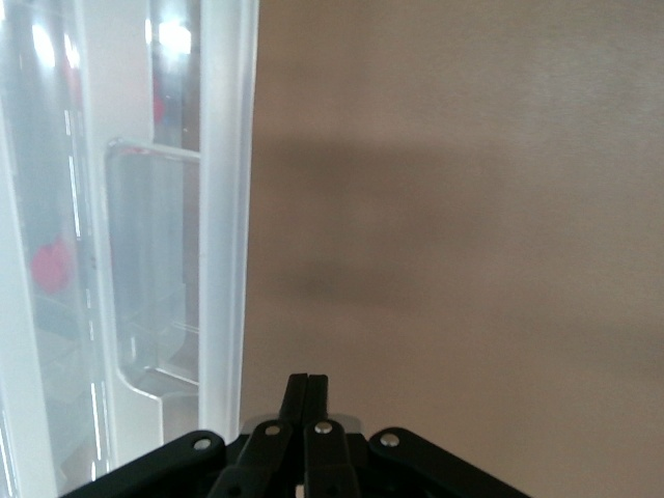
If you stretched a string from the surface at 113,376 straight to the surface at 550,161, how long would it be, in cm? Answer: approx 32.4 cm
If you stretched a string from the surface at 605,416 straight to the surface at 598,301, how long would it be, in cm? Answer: approx 8.3 cm
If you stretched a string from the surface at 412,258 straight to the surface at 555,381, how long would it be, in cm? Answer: approx 12.7 cm
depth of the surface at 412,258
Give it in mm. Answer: Somewhere near 276 mm.
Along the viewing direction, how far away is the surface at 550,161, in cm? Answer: 23.5 cm or so.
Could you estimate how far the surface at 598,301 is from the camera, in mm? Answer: 248 mm from the camera.
